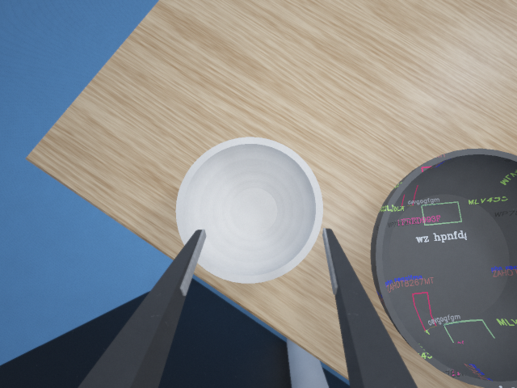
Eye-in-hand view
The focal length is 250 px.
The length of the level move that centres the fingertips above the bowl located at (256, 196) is 0.018 m.
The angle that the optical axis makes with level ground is 81°.
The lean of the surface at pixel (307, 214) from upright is 30°.
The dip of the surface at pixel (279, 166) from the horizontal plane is 52°.
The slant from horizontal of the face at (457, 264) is 0°.
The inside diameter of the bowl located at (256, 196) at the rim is 0.084 m.
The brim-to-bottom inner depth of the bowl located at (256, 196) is 0.031 m.
